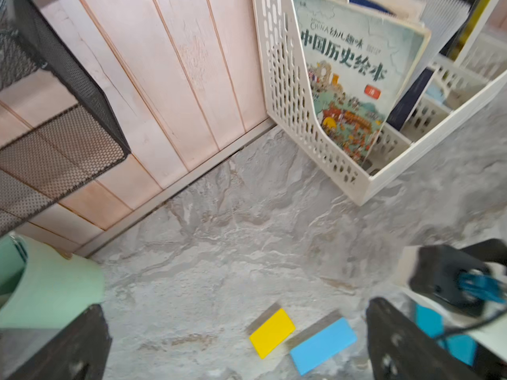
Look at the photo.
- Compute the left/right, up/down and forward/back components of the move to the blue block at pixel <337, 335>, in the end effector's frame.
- right by 0.132 metres, down by 0.264 metres, forward by 0.153 metres
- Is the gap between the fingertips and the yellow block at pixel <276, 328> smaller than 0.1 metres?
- no
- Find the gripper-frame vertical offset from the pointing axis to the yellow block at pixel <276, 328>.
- down by 0.272 metres
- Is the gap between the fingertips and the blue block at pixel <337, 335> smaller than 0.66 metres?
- yes
